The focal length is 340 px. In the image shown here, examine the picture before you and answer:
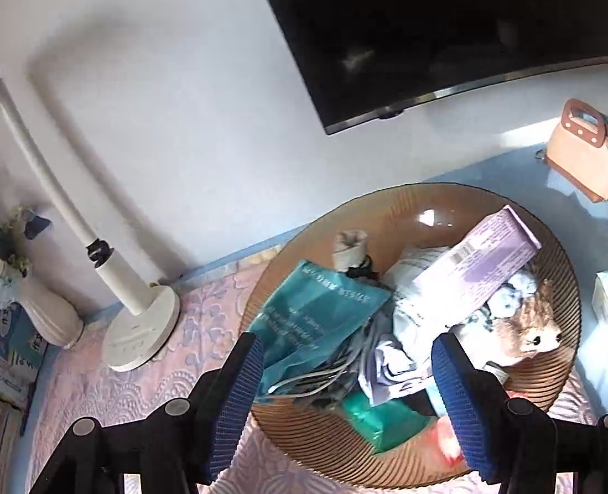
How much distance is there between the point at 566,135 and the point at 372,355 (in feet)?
1.17

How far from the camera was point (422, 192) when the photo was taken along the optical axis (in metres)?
0.32

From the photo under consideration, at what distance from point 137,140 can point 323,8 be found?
294mm

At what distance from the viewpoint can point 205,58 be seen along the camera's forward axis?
0.34m

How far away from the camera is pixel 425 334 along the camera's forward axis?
0.695ft

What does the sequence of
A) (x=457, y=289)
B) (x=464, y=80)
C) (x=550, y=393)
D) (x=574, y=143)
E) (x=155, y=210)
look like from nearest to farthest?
1. (x=550, y=393)
2. (x=457, y=289)
3. (x=464, y=80)
4. (x=574, y=143)
5. (x=155, y=210)

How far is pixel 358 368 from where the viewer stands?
9.93 inches

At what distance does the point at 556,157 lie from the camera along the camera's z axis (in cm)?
34.0

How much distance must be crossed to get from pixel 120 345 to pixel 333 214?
37.1 centimetres

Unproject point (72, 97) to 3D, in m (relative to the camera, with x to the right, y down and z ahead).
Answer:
(-0.315, -0.196, 0.345)

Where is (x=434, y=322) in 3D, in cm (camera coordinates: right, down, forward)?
(8.5, 5.1, 21.1)

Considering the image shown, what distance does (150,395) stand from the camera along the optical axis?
376 mm

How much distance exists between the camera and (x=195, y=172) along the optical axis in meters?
0.44

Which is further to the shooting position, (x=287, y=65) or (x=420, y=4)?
(x=287, y=65)

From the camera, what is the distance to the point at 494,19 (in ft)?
0.72

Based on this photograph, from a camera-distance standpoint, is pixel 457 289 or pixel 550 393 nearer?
pixel 550 393

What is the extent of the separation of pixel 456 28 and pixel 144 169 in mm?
409

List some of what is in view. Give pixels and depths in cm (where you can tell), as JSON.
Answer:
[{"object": "brown ribbed glass bowl", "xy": [341, 462]}, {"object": "small brown-and-white plush animal", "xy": [529, 324], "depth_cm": 18.4}, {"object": "purple box", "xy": [484, 258], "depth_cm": 20.1}, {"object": "green packet", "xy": [385, 419], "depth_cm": 21.4}, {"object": "white cloth", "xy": [412, 302], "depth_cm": 22.3}, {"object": "peach purse", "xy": [581, 158], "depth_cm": 29.5}]
